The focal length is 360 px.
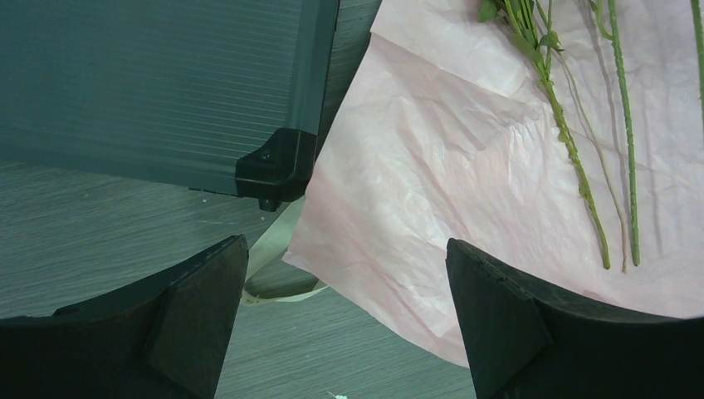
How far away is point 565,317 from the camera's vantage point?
6.7cm

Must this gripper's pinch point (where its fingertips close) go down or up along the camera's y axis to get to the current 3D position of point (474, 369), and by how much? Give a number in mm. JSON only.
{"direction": "down", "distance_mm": 37}

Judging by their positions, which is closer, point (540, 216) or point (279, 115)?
point (279, 115)

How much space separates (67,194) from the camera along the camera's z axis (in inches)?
12.70

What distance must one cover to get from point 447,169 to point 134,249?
290mm

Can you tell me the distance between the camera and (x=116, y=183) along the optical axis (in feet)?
1.070

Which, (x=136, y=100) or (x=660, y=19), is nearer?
(x=136, y=100)

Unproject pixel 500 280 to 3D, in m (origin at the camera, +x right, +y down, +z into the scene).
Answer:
(0.040, 0.022, 0.096)

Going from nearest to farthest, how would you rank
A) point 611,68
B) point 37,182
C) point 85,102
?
point 85,102 → point 37,182 → point 611,68

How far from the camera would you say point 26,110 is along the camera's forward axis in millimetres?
228

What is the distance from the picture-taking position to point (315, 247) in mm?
211

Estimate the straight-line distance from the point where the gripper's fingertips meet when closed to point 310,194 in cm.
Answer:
9.7

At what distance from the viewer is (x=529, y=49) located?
0.338 metres

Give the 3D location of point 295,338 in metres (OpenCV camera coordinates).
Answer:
(-0.053, 0.131, 0.338)

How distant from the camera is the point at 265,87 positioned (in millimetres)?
238

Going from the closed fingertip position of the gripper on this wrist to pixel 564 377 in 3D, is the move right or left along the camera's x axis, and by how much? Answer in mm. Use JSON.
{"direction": "right", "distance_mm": 44}

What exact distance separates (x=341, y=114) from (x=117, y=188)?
0.728 feet

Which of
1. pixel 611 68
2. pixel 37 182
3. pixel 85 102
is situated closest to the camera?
pixel 85 102

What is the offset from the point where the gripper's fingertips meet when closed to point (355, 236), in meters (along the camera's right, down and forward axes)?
(0.006, 0.007, 0.102)

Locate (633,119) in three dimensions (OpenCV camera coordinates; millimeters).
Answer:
(285, -82, 358)

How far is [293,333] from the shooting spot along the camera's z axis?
0.338 m

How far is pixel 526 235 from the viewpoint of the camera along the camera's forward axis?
1.103ft

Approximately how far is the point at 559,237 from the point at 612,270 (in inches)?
2.72

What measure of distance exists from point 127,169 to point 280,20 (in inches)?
5.63

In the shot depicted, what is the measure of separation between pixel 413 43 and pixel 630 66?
224 mm

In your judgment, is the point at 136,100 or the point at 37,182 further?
the point at 37,182

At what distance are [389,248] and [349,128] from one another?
0.094m
